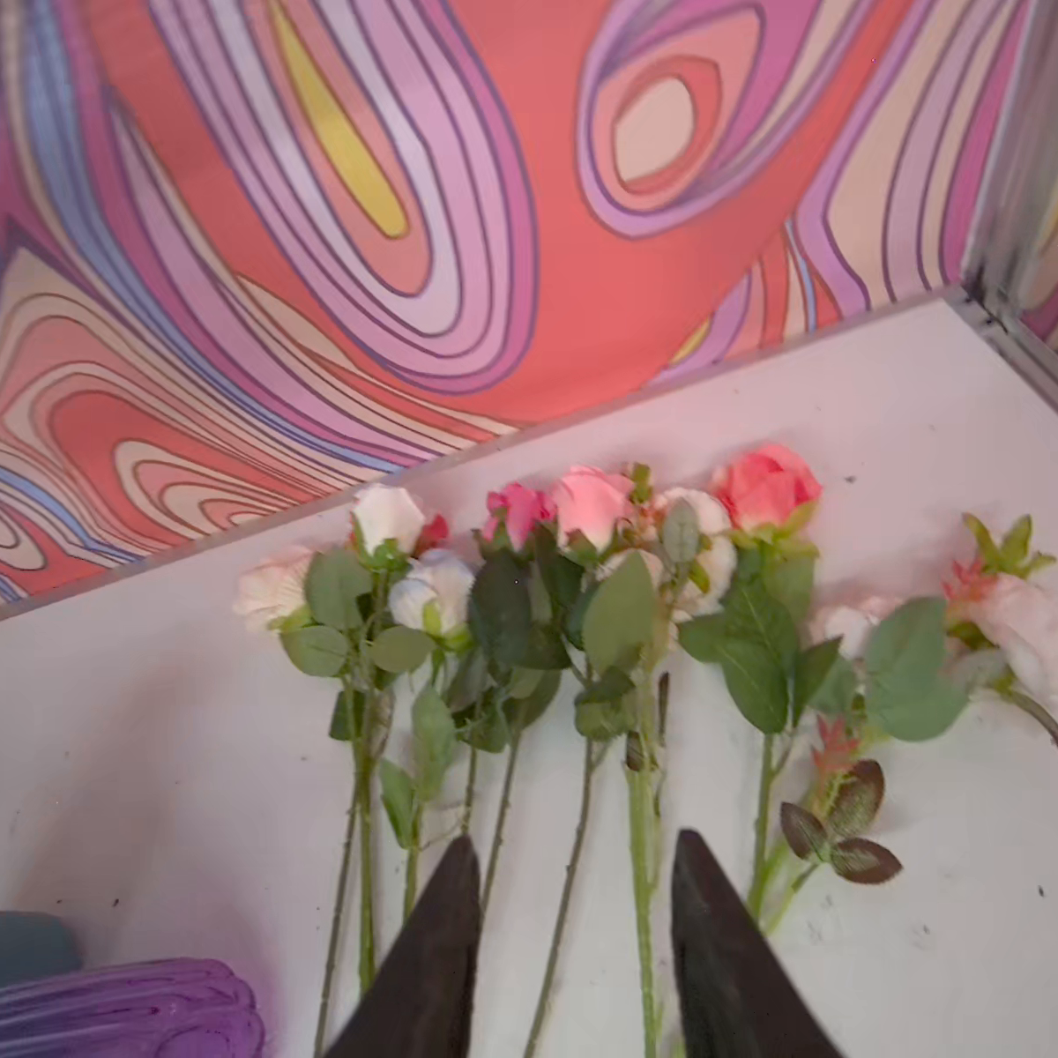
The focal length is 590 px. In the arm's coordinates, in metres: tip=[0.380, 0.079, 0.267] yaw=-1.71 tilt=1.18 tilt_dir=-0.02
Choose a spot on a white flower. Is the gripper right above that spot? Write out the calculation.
White flower: at (1024, 619)
Spot straight below the gripper: (704, 991)
Error right in the picture ≈ 0.175 m
Error up in the picture ≈ 0.123 m
Picture right, in the arm's axes = (cos(yaw), sin(yaw)) = (cos(-1.71), sin(-1.71)) = (-0.139, -0.990)
Picture up, in the arm's axes = (-sin(yaw), cos(yaw)) = (0.990, -0.139)
Move = error right × picture right + error up × picture up = 0.175 × (-0.139, -0.990) + 0.123 × (0.990, -0.139) = (0.097, -0.190) m
Target = tip + move = (0.380, 0.079) + (0.097, -0.190) = (0.477, -0.111) m
Distance to move = √(0.097² + (-0.190)²) = 0.213 m
Lined up (within 0.02 m)? 0.213 ≥ 0.02, so no
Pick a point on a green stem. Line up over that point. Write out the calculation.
Green stem: at (595, 751)
Spot straight below the gripper: (704, 991)
Error right in the picture ≈ -0.048 m
Error up in the picture ≈ 0.111 m
Picture right, in the arm's axes = (cos(yaw), sin(yaw)) = (cos(-1.71), sin(-1.71)) = (-0.139, -0.990)
Picture up, in the arm's axes = (-sin(yaw), cos(yaw)) = (0.990, -0.139)
Move = error right × picture right + error up × picture up = -0.048 × (-0.139, -0.990) + 0.111 × (0.990, -0.139) = (0.117, 0.032) m
Target = tip + move = (0.380, 0.079) + (0.117, 0.032) = (0.497, 0.111) m
Distance to move = √(0.117² + 0.032²) = 0.121 m
Already lined up (within 0.02 m)? 0.121 ≥ 0.02, so no
